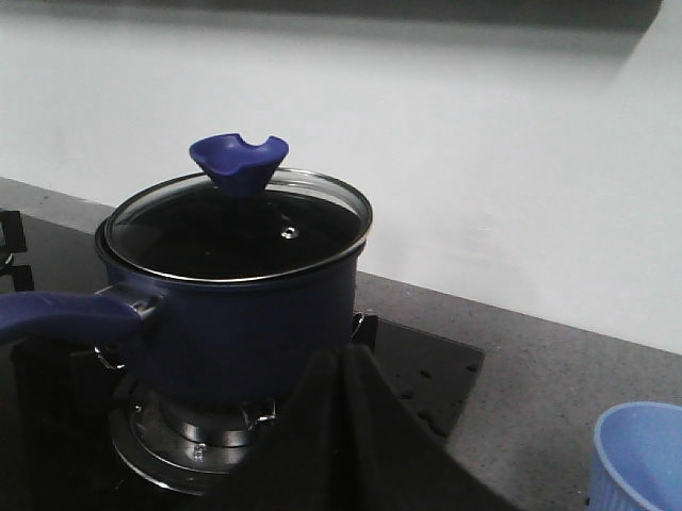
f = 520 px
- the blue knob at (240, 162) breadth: 5.0 centimetres
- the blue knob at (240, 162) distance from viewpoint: 32.7 centimetres
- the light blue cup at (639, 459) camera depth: 26.1 centimetres
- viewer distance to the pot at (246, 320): 27.9 centimetres
